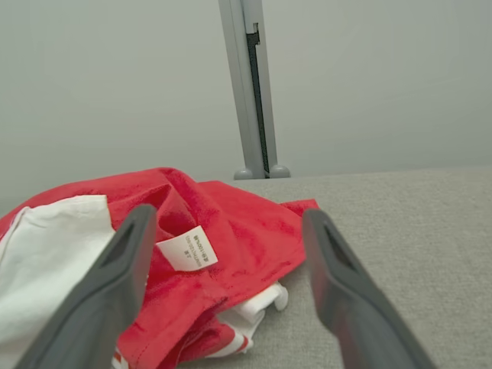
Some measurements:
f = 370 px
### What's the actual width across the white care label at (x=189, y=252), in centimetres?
About 2.7 cm, judging by the image.

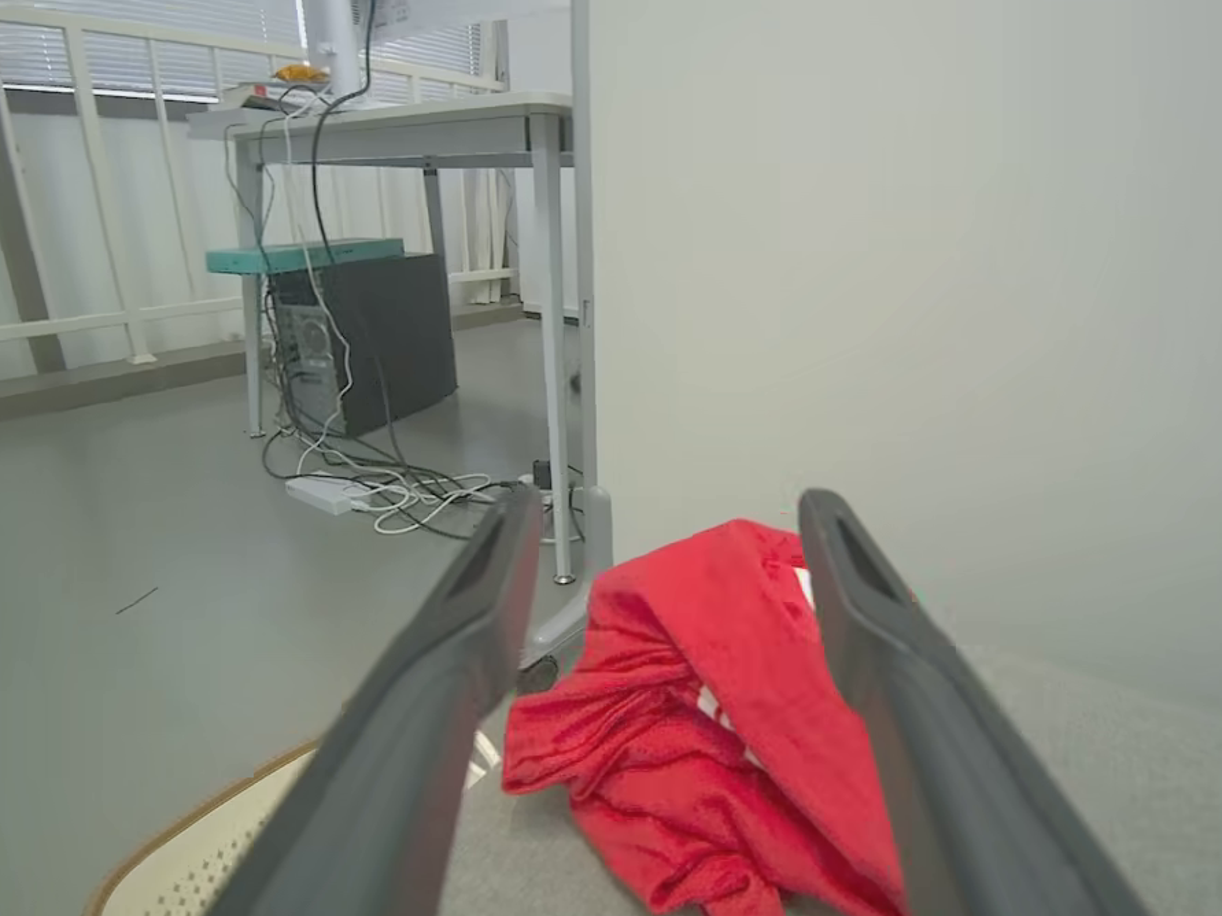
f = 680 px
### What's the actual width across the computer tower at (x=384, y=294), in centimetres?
About 49.5 cm, judging by the image.

